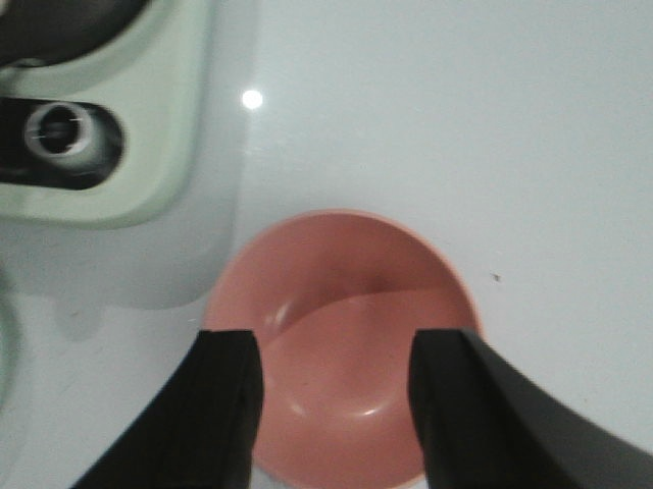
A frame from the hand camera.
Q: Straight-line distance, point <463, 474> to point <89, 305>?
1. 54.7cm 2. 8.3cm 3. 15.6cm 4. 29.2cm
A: 4
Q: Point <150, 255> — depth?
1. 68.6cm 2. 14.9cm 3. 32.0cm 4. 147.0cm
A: 3
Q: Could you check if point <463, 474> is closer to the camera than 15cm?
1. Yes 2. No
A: 1
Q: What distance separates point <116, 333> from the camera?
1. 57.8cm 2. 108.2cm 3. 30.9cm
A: 3
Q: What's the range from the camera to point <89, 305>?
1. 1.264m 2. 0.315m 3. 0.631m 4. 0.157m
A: 2
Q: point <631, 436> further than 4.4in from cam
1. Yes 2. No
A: 1
